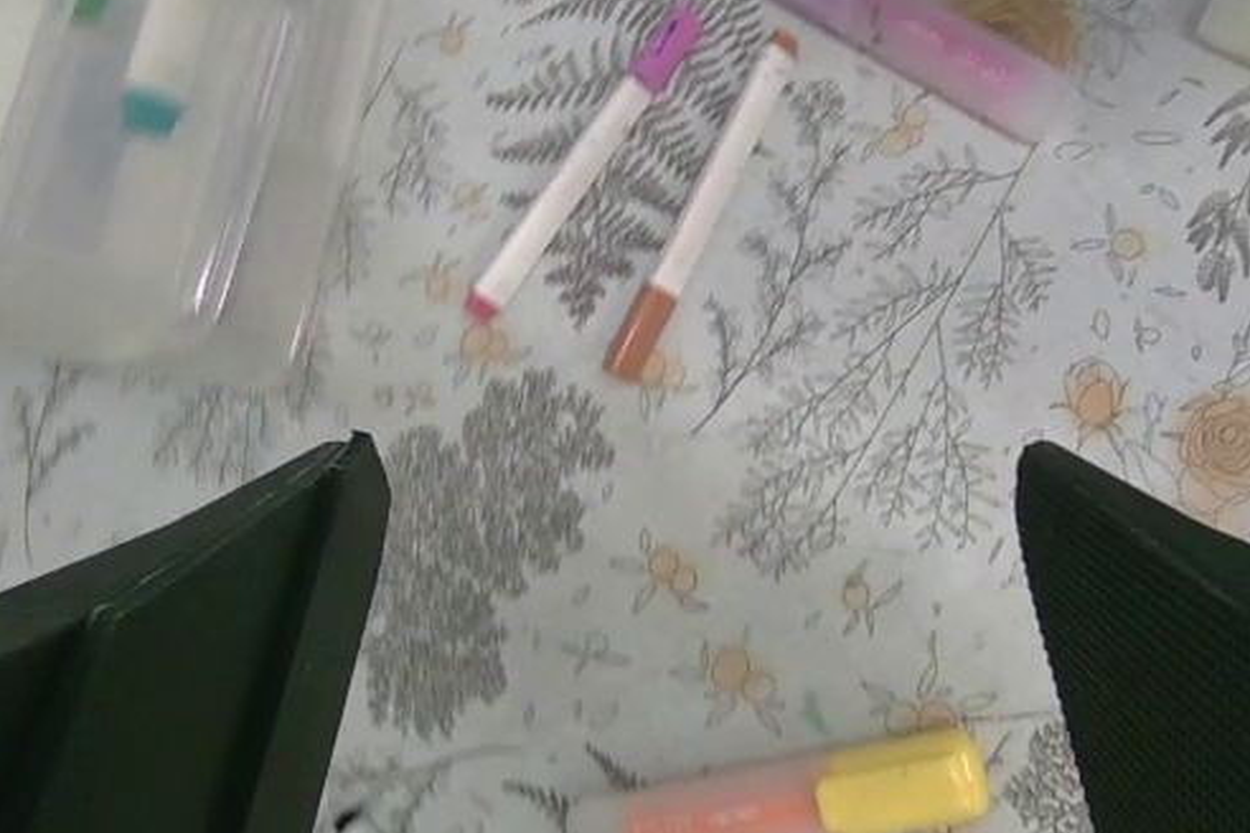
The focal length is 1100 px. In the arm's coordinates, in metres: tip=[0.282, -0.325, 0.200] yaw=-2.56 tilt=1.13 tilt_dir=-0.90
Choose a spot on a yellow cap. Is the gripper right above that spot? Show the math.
Yellow cap: at (903, 786)
Where the gripper would land: (817, 530)
Gap right in the picture ~ 0.023 m
Gap up in the picture ~ -0.069 m
Picture right, in the arm's axes = (cos(yaw), sin(yaw)) = (cos(-2.56), sin(-2.56)) = (-0.836, -0.549)
Picture up, in the arm's axes = (-sin(yaw), cos(yaw)) = (0.549, -0.836)
Move = gap right * picture right + gap up * picture up = 0.023 * (-0.836, -0.549) + (-0.069) * (0.549, -0.836) = (-0.057, 0.045) m
Target = tip + move = (0.282, -0.325) + (-0.057, 0.045) = (0.225, -0.280) m
Length of the move = sqrt((-0.057)**2 + 0.045**2) = 0.073 m
Lined up (within 0.02 m)? 0.073 >= 0.02, so no
